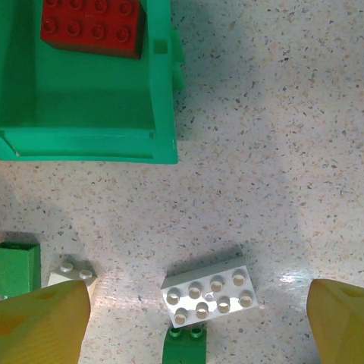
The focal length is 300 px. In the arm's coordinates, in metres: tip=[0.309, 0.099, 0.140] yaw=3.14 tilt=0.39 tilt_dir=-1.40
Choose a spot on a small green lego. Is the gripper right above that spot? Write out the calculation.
Small green lego: pixel (184, 345)
Where the gripper would land: (208, 218)
Gap right in the picture ≈ -0.019 m
Gap up in the picture ≈ -0.092 m
Picture right, in the arm's axes = (cos(yaw), sin(yaw)) = (cos(3.14), sin(3.14)) = (-1.000, 0.002)
Picture up, in the arm's axes = (-sin(yaw), cos(yaw)) = (-0.002, -1.000)
Move = gap right × picture right + gap up × picture up = -0.019 × (-1.000, 0.002) + (-0.092) × (-0.002, -1.000) = (0.019, 0.092) m
Goal = tip + move = (0.309, 0.099) + (0.019, 0.092) = (0.328, 0.191) m
Distance to move = √(0.019² + 0.092²) = 0.094 m
Lined up (within 0.02 m)? 0.094 ≥ 0.02, so no
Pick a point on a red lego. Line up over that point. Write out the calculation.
Red lego: pixel (91, 26)
Where the gripper would land: (208, 218)
Gap right in the picture ≈ -0.074 m
Gap up in the picture ≈ 0.131 m
Picture right, in the arm's axes = (cos(yaw), sin(yaw)) = (cos(3.14), sin(3.14)) = (-1.000, 0.002)
Picture up, in the arm's axes = (-sin(yaw), cos(yaw)) = (-0.002, -1.000)
Move = gap right × picture right + gap up × picture up = -0.074 × (-1.000, 0.002) + 0.131 × (-0.002, -1.000) = (0.074, -0.131) m
Goal = tip + move = (0.309, 0.099) + (0.074, -0.131) = (0.383, -0.032) m
Distance to move = √(0.074² + (-0.131)²) = 0.150 m
Already lined up (within 0.02 m)? 0.150 ≥ 0.02, so no
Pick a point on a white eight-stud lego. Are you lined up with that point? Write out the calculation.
White eight-stud lego: pixel (209, 294)
Where the gripper would land: (208, 218)
Gap right in the picture ≈ 0.000 m
Gap up in the picture ≈ -0.050 m
Picture right, in the arm's axes = (cos(yaw), sin(yaw)) = (cos(3.14), sin(3.14)) = (-1.000, 0.002)
Picture up, in the arm's axes = (-sin(yaw), cos(yaw)) = (-0.002, -1.000)
Move = gap right × picture right + gap up × picture up = 0.000 × (-1.000, 0.002) + (-0.050) × (-0.002, -1.000) = (0.000, 0.050) m
Goal = tip + move = (0.309, 0.099) + (0.000, 0.050) = (0.309, 0.149) m
Distance to move = √(0.000² + 0.050²) = 0.050 m
Lined up (within 0.02 m)? 0.050 ≥ 0.02, so no
